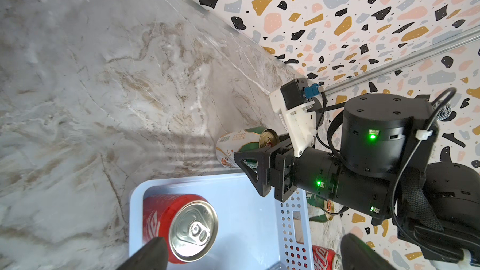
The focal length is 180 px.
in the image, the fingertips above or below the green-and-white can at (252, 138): below
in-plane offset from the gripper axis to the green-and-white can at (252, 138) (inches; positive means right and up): [-0.1, -1.2]
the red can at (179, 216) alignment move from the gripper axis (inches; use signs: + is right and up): [-2.9, -2.0]
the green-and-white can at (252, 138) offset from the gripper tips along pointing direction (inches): 7.2
